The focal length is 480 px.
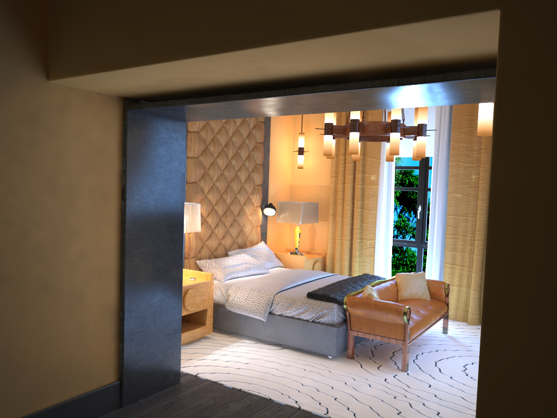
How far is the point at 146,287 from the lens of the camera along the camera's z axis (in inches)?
141

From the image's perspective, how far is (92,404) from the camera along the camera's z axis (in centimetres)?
327

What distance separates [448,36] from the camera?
6.00ft

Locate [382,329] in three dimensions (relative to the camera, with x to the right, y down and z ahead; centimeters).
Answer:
(95, 101, 443)

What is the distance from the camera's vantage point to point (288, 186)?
7.53 metres

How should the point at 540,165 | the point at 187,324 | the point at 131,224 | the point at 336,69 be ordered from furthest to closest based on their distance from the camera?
1. the point at 187,324
2. the point at 131,224
3. the point at 336,69
4. the point at 540,165

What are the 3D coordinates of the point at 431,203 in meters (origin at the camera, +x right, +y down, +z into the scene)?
(2.00, -0.21, 6.34)

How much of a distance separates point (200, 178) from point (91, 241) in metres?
2.64

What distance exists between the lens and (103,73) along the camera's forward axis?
2626mm

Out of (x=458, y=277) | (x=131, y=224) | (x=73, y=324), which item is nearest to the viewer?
(x=73, y=324)

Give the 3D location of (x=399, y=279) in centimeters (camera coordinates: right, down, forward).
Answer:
(140, 70, 557)

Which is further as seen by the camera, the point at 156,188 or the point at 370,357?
the point at 370,357

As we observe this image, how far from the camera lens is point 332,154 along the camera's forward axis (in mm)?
4740

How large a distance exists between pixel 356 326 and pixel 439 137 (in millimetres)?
2999

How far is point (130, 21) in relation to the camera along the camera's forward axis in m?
2.48

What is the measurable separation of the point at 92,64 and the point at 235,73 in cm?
82

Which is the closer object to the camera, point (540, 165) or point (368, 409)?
point (540, 165)

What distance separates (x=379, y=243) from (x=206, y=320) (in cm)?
279

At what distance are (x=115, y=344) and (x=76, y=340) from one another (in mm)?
328

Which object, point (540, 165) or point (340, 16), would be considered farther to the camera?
point (340, 16)

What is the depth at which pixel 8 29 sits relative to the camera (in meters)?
2.67

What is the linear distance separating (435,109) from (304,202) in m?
2.24

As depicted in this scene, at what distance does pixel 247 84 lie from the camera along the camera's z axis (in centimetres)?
277
